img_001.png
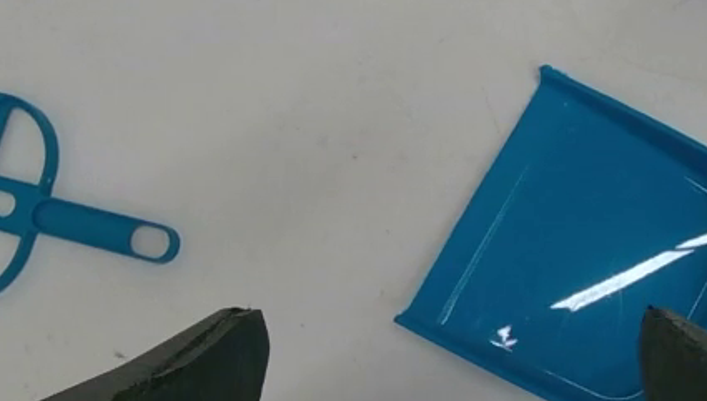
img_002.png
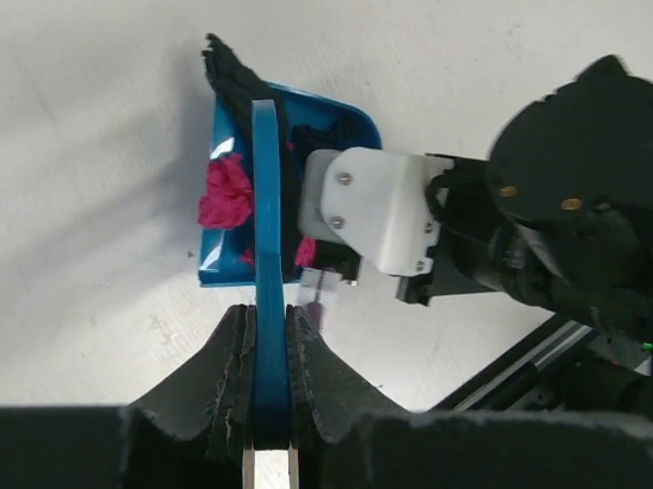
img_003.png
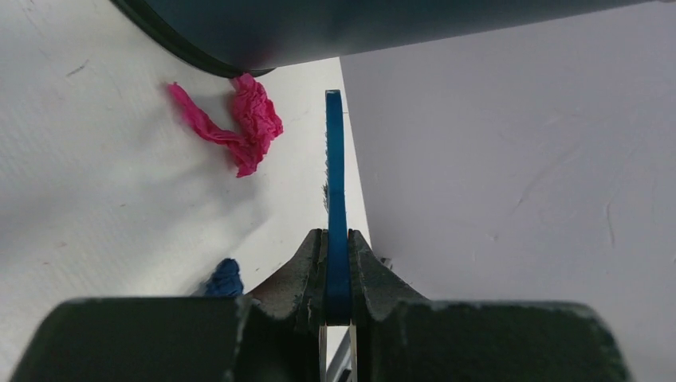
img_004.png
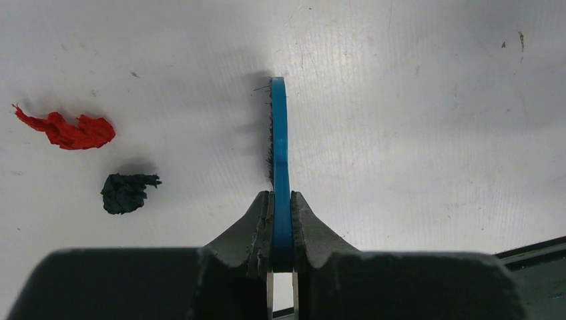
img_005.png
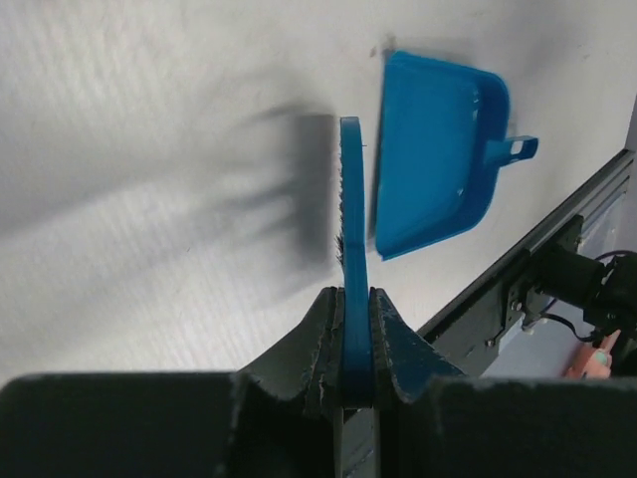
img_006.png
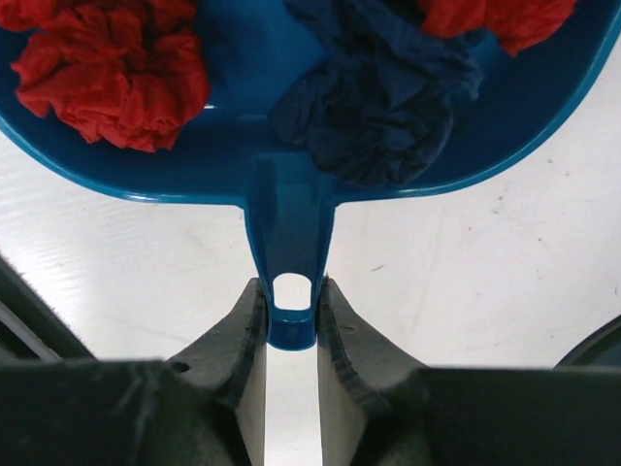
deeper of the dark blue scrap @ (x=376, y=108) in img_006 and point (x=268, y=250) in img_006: point (x=268, y=250) in img_006
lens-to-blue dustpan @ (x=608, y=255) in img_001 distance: 28.3 cm
